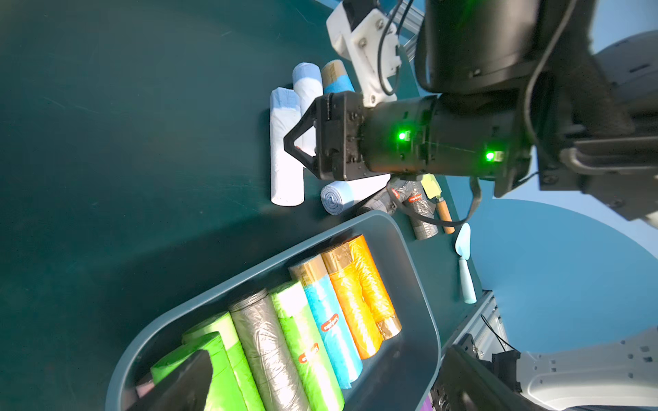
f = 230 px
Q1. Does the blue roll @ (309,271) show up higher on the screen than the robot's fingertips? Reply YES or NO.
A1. YES

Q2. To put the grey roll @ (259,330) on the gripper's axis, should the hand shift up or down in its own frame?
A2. down

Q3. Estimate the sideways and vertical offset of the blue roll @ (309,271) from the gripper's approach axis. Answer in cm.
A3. left by 1.8, then down by 8.5

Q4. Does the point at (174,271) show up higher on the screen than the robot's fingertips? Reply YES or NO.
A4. YES

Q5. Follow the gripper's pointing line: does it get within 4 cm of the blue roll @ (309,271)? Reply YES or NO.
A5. NO

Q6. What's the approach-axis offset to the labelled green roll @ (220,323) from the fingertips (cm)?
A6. 8.7

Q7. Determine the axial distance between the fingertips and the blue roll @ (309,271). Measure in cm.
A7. 15.7

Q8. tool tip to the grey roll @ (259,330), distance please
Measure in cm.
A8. 14.9

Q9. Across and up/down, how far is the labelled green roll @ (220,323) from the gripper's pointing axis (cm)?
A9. left by 9.5, then down by 8.5

